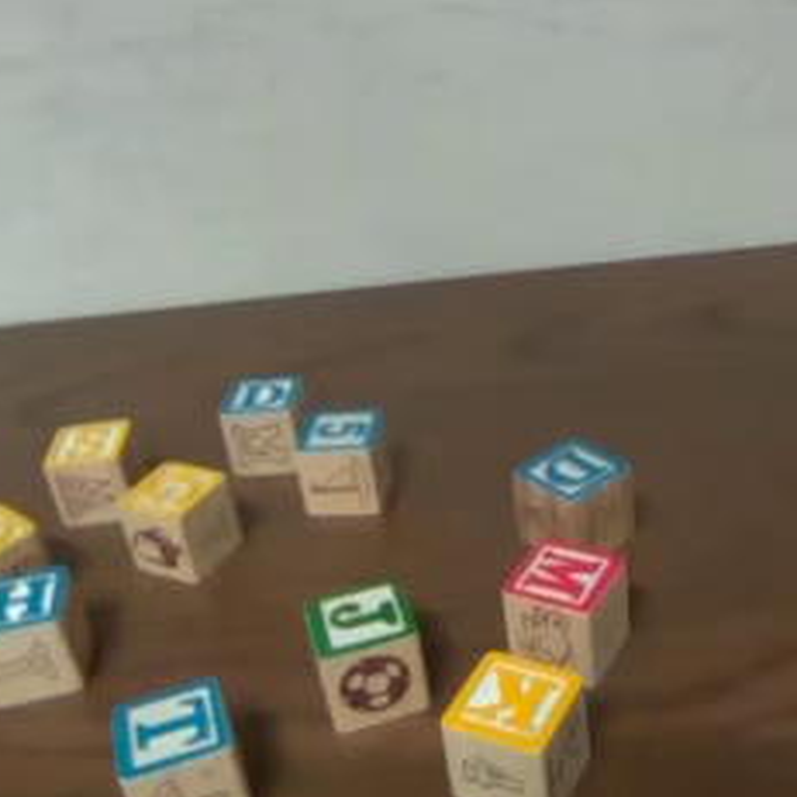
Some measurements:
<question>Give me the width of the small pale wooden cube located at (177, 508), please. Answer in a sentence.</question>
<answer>To grasp the small pale wooden cube located at (177, 508), the gripper must open about 4.2 cm.</answer>
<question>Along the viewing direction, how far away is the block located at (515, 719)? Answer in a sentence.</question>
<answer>From the viewpoint of this photo, the block located at (515, 719) is 29.3 cm away.</answer>
